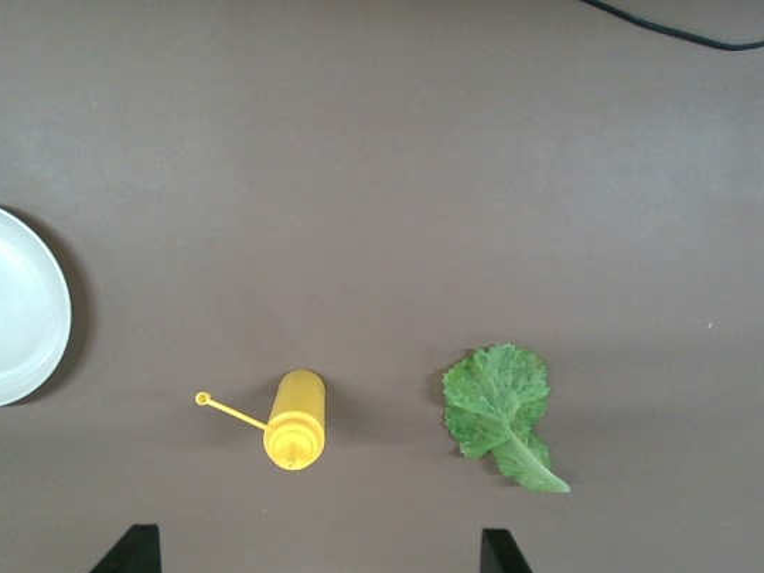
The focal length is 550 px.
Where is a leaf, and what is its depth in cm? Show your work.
Pixel: (497, 389)
Edges: (487, 349), (510, 475)
Size in pixels = sqrt((510 - 487)^2 + (475 - 349)^2) = 128 px
True size: about 13.4 cm
Distance from the camera = focal length * true size / size in pixels = 550 * 13.4 / 128 = 57.6 cm
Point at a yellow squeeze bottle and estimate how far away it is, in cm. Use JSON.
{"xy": [296, 427], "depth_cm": 41.3}
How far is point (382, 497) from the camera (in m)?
0.587
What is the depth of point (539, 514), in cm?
60.0
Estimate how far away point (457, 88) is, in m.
0.511
